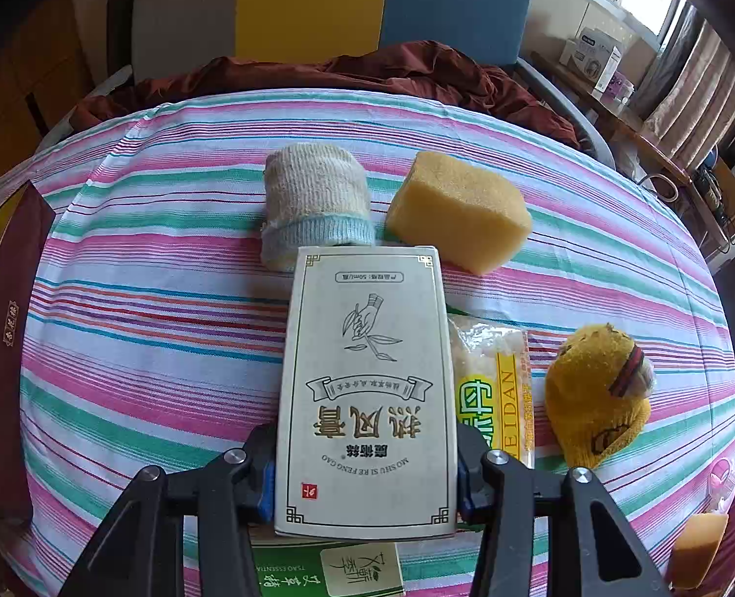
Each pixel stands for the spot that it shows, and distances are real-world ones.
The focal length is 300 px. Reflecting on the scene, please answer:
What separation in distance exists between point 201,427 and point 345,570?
0.289 ft

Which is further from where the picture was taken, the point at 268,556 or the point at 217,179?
the point at 217,179

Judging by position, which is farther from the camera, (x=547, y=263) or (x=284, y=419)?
(x=547, y=263)

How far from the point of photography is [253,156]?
203 mm

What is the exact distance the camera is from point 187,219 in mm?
167

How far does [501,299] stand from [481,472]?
4.66 inches

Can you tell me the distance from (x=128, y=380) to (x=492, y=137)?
0.35 m

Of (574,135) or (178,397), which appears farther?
(574,135)

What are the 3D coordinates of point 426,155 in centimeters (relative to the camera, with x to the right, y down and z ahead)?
(3.0, -7.3, 13.9)

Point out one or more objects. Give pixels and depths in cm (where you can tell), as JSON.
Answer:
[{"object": "maroon box wall", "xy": [10, 319]}, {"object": "green box", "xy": [328, 574], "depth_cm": 6.7}, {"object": "yellow sponge", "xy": [457, 212], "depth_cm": 13.1}, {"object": "white printed box", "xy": [367, 387], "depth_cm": 8.4}, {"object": "rolled sock", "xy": [318, 202], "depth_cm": 13.3}, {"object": "snack packet", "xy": [493, 387], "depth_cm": 11.7}]

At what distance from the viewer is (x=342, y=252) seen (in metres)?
0.11

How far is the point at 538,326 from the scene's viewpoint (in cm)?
16.1

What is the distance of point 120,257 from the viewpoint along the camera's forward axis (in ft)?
0.49

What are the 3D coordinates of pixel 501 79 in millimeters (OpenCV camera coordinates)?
(248, -413, 407)

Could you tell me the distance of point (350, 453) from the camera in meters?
0.07

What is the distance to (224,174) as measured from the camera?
18.8 cm

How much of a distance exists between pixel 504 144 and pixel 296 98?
0.21 m

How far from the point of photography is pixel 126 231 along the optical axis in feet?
0.52
